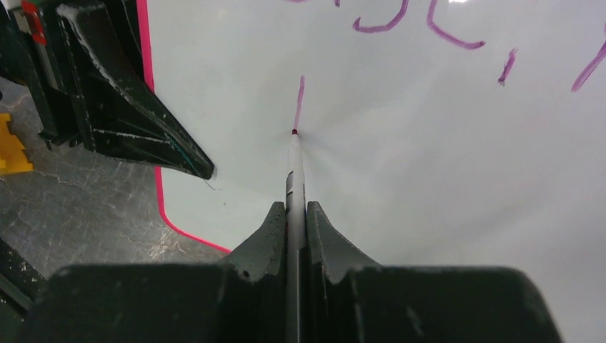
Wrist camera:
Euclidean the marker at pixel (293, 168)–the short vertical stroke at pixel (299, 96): 4.1 centimeters
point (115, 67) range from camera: 17.5 centimeters
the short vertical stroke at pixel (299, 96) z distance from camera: 17.2 centimeters
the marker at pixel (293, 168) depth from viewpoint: 16.2 centimeters
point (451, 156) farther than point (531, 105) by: 2.7 centimeters
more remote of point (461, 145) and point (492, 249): point (492, 249)
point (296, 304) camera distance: 9.3 centimeters
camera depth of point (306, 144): 19.1 centimeters
